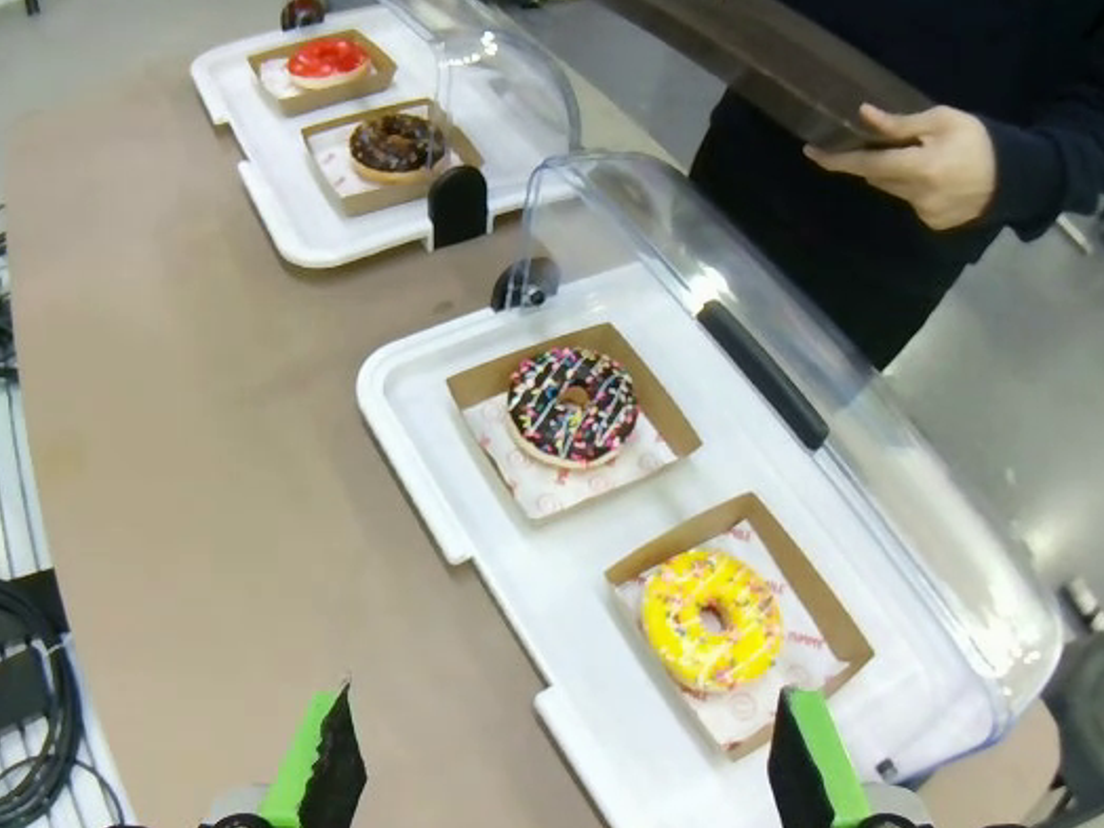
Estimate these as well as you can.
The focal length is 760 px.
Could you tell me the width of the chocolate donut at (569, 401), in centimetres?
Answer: 9.0 cm
